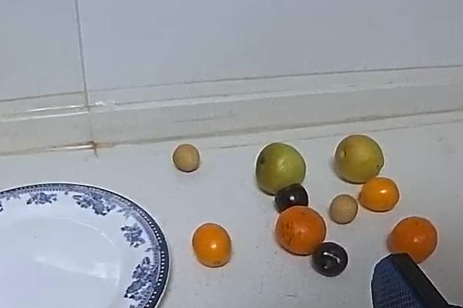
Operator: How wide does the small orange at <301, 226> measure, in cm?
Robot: To fit around the small orange at <301, 226>, the fingers should spread 3.9 cm.
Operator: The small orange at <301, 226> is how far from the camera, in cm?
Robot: The distance from the camera to the small orange at <301, 226> is 35.0 cm.
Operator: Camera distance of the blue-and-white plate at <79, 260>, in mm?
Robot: Along the camera's viewing axis, the blue-and-white plate at <79, 260> is 359 mm out.
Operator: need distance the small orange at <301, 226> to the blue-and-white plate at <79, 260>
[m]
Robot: As the crow flies, the small orange at <301, 226> to the blue-and-white plate at <79, 260> is 0.180 m.
